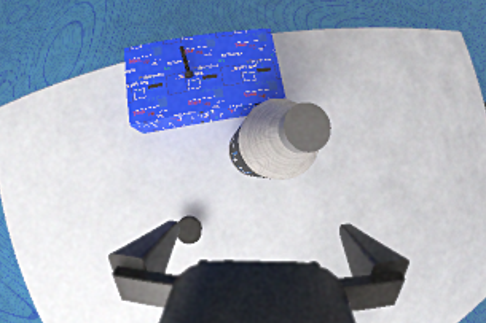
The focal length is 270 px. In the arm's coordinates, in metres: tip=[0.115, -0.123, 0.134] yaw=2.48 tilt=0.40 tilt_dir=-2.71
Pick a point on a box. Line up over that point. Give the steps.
Box: pixel (212, 85)
Spot straight below the gripper: (228, 194)
Offset right in the picture ≈ -0.025 m
Offset up in the picture ≈ 0.116 m
Picture right, in the arm's axes = (cos(yaw), sin(yaw)) = (cos(2.48), sin(2.48)) = (-0.789, 0.614)
Picture up, in the arm's axes = (-sin(yaw), cos(yaw)) = (-0.614, -0.789)
Move = offset right × picture right + offset up × picture up = -0.025 × (-0.789, 0.614) + 0.116 × (-0.614, -0.789) = (-0.051, -0.107) m
New position = tip + move = (0.115, -0.123) + (-0.051, -0.107) = (0.064, -0.230) m
Length of the move = √((-0.051)² + (-0.107)²) = 0.119 m
Lined up to begin with (within 0.02 m)? 0.119 ≥ 0.02, so no
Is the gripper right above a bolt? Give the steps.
Bolt: pixel (185, 62)
Spot straight below the gripper: (228, 194)
Offset right in the picture ≈ -0.055 m
Offset up in the picture ≈ 0.137 m
Picture right, in the arm's axes = (cos(yaw), sin(yaw)) = (cos(2.48), sin(2.48)) = (-0.789, 0.614)
Picture up, in the arm's axes = (-sin(yaw), cos(yaw)) = (-0.614, -0.789)
Move = offset right × picture right + offset up × picture up = -0.055 × (-0.789, 0.614) + 0.137 × (-0.614, -0.789) = (-0.041, -0.142) m
New position = tip + move = (0.115, -0.123) + (-0.041, -0.142) = (0.074, -0.265) m
Length of the move = √((-0.041)² + (-0.142)²) = 0.148 m
Lined up (within 0.02 m)? 0.148 ≥ 0.02, so no
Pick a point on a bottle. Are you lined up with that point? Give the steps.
Bottle: pixel (266, 145)
Spot straight below the gripper: (228, 194)
Offset right in the picture ≈ 0.013 m
Offset up in the picture ≈ 0.047 m
Picture right, in the arm's axes = (cos(yaw), sin(yaw)) = (cos(2.48), sin(2.48)) = (-0.789, 0.614)
Picture up, in the arm's axes = (-sin(yaw), cos(yaw)) = (-0.614, -0.789)
Move = offset right × picture right + offset up × picture up = 0.013 × (-0.789, 0.614) + 0.047 × (-0.614, -0.789) = (-0.039, -0.029) m
New position = tip + move = (0.115, -0.123) + (-0.039, -0.029) = (0.076, -0.152) m
Length of the move = √((-0.039)² + (-0.029)²) = 0.049 m
Lined up (within 0.02 m)? 0.049 ≥ 0.02, so no
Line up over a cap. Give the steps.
Cap: pixel (190, 229)
Spot straight below the gripper: (228, 194)
Offset right in the picture ≈ -0.045 m
Offset up in the picture ≈ -0.041 m
Picture right, in the arm's axes = (cos(yaw), sin(yaw)) = (cos(2.48), sin(2.48)) = (-0.789, 0.614)
Picture up, in the arm's axes = (-sin(yaw), cos(yaw)) = (-0.614, -0.789)
Move = offset right × picture right + offset up × picture up = -0.045 × (-0.789, 0.614) + (-0.041) × (-0.614, -0.789) = (0.061, 0.005) m
New position = tip + move = (0.115, -0.123) + (0.061, 0.005) = (0.176, -0.118) m
Length of the move = √(0.061² + 0.005²) = 0.061 m
Lined up to begin with (within 0.02 m)? 0.061 ≥ 0.02, so no
